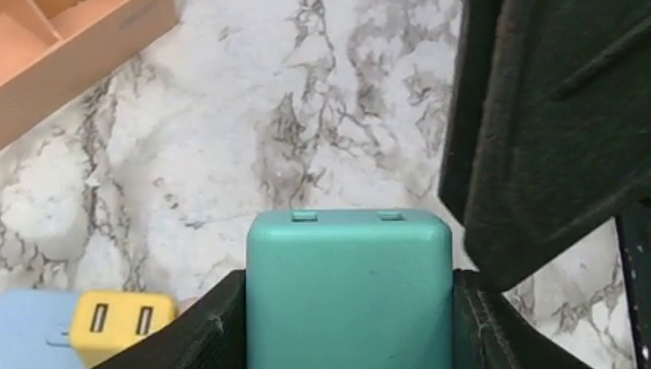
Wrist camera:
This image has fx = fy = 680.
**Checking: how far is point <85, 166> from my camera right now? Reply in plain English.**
40.9 centimeters or so.

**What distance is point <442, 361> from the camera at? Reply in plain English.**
12.9 centimeters or so.

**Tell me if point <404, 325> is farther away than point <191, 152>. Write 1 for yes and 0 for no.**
0

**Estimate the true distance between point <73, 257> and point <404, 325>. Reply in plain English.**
Estimated: 29.0 centimeters.

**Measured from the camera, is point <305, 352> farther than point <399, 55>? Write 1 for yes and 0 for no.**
0

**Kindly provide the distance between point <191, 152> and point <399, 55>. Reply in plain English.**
My estimate is 15.6 centimeters.

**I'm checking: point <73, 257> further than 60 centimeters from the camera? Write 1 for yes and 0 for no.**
0

